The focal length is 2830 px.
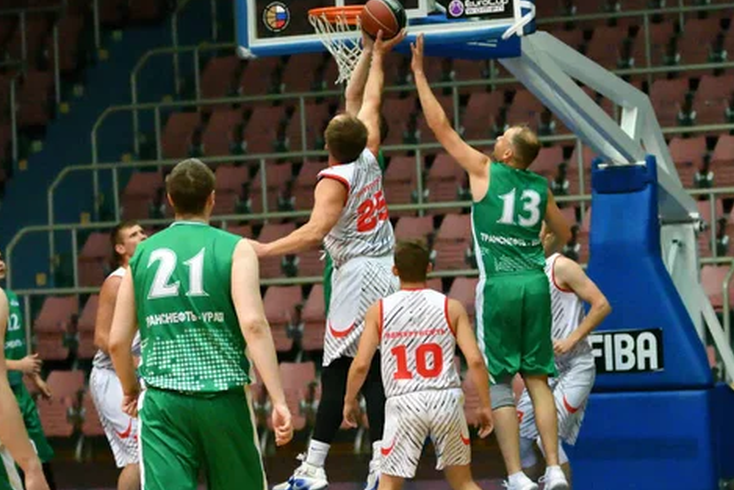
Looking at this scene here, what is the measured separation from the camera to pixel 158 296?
35.1 feet

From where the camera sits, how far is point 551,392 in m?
15.8

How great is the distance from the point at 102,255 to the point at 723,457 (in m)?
10.1

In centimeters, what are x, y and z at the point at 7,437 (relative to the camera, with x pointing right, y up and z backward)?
(-116, -62, -910)

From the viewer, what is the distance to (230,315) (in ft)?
34.9

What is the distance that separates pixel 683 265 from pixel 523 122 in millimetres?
7307

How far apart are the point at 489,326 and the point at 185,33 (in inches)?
687

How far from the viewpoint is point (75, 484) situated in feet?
77.4

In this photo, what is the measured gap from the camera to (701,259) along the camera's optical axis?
2398 centimetres

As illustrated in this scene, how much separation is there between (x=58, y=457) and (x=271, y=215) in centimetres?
310

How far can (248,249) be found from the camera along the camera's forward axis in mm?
10659

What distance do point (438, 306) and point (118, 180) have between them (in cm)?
1667

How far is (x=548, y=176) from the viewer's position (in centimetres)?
2573

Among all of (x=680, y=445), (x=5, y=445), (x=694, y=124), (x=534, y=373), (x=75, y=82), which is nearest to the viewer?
(x=5, y=445)

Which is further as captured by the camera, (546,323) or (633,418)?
(633,418)

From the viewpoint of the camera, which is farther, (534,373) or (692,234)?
(692,234)

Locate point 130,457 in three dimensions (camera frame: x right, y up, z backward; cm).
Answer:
(-138, -125, -1655)

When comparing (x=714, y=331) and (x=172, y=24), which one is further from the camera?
(x=172, y=24)

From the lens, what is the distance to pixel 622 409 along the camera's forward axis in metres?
18.9

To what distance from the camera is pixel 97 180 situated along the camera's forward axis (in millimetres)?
29253

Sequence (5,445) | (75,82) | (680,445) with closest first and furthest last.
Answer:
(5,445) < (680,445) < (75,82)

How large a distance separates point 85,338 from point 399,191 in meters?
3.28

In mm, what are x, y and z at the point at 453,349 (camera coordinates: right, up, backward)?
(402, -490, -13213)
